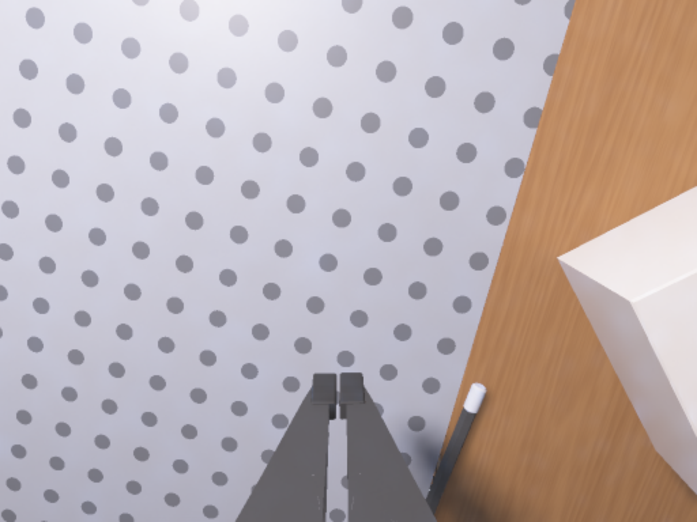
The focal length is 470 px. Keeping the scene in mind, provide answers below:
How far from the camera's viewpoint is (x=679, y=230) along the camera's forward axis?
184 millimetres

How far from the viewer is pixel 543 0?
0.665 feet

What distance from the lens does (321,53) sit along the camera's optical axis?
0.701 feet

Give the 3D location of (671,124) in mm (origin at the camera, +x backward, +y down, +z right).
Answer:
(-209, -61, 144)

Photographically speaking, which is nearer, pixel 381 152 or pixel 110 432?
pixel 381 152

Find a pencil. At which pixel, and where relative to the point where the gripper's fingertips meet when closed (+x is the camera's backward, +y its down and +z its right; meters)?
(455, 445), offset (-0.067, 0.051, 0.059)

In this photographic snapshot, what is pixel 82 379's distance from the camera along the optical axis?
10.23 inches

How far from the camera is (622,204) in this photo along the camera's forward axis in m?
0.22

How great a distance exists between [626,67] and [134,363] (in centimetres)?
28.1

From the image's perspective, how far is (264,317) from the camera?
0.24 meters

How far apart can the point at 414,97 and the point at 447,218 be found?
58 millimetres

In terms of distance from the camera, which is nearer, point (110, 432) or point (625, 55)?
point (625, 55)

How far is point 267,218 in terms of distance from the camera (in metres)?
0.23

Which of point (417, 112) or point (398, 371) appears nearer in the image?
point (417, 112)

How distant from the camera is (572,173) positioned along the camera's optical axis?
0.22 metres

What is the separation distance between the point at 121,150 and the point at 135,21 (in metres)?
0.06

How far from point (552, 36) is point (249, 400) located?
0.23 metres

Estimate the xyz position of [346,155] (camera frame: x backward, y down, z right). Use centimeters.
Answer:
(-22.3, -5.0, -0.1)
